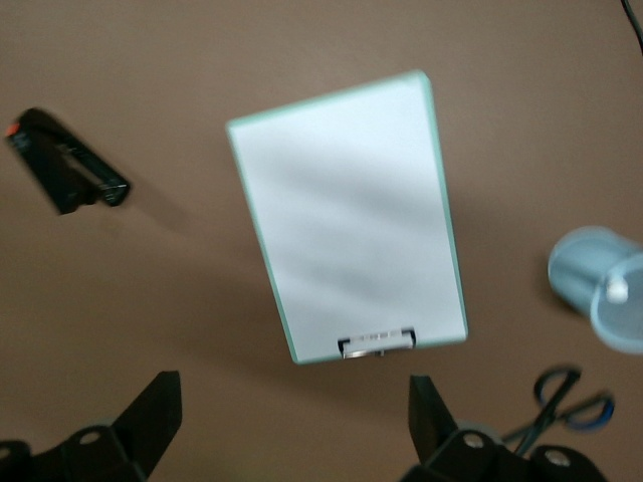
How far ahead, along the approach direction, is the light blue cup @ (598,291) from the gripper fingers, in cm?
=> ~17.4 centimetres
Relative to my gripper, is the light blue cup @ (598,291) on the left or the right?
=> Right
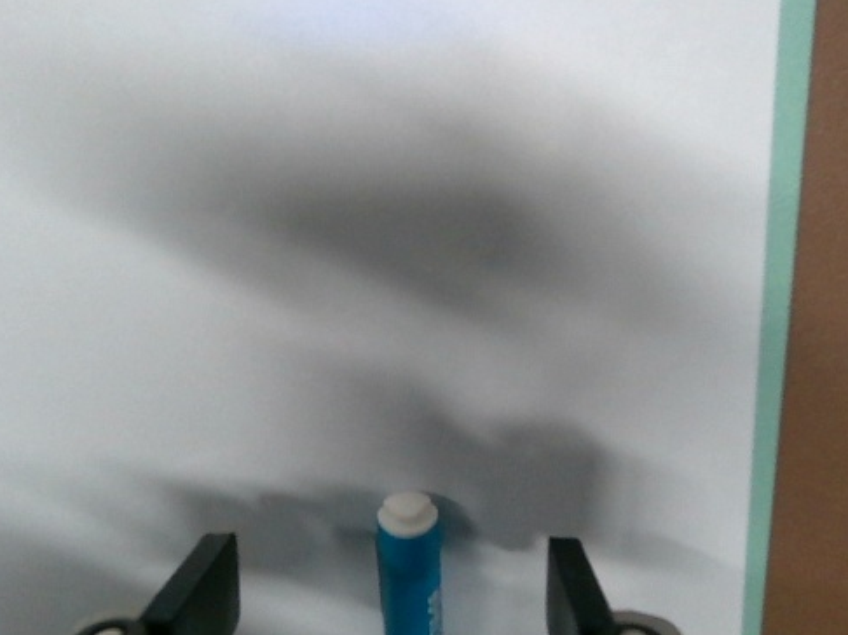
How far ahead, along the approach direction, is the marker @ (412,625) from the gripper fingers, in cm?
=> ~0.7 centimetres
